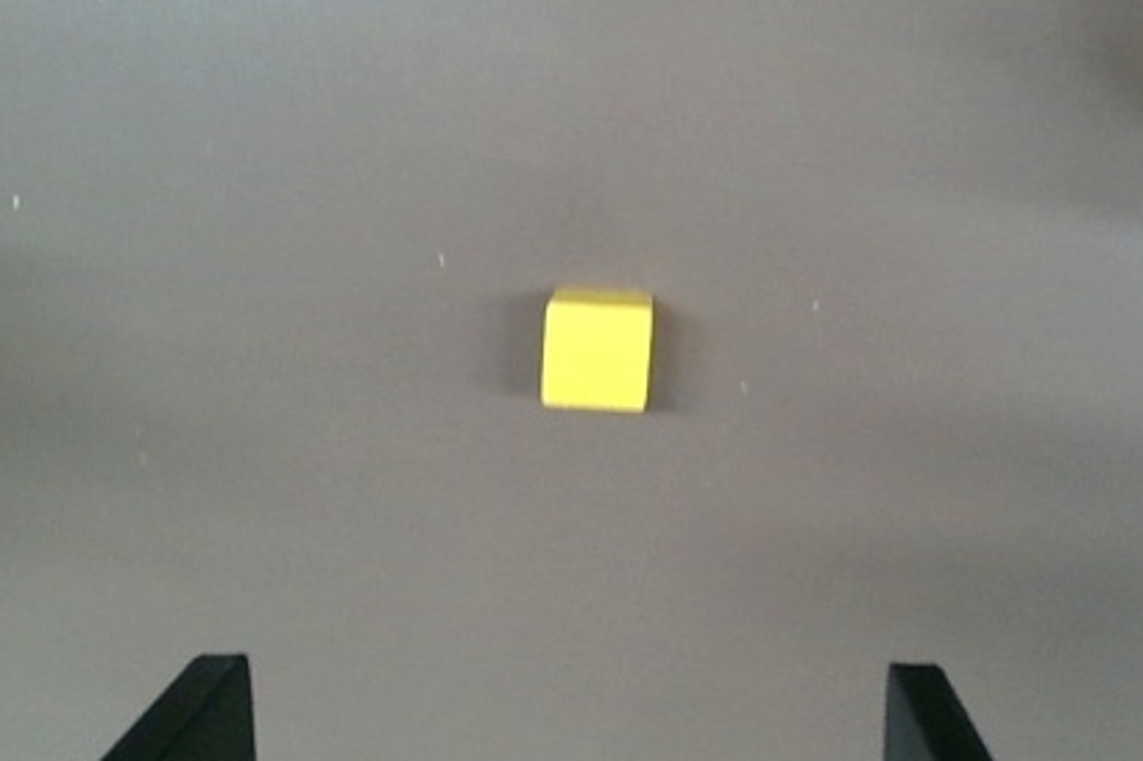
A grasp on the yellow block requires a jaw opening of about 5.1 centimeters.
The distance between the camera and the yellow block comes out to 50.2 centimeters.
